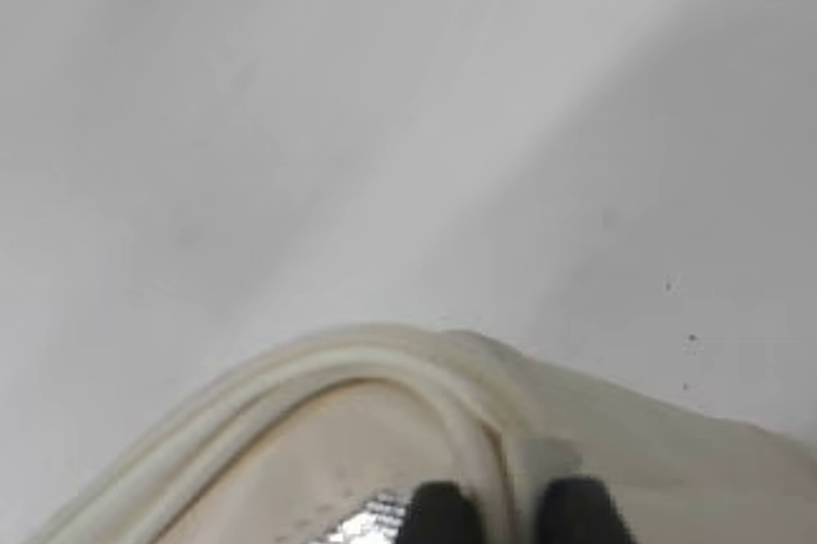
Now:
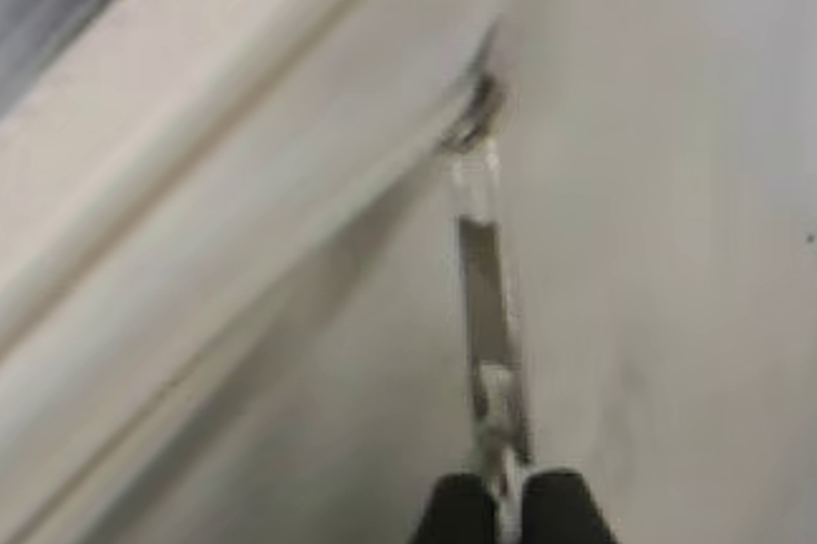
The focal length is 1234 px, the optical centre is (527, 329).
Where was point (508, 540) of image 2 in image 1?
on the gripper
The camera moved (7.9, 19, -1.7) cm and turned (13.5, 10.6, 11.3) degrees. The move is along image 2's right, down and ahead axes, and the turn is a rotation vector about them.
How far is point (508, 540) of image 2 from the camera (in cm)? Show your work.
Same point in image 1: it moves with the camera, so can't triangulate
Estimated depth ≈ 10.6 cm
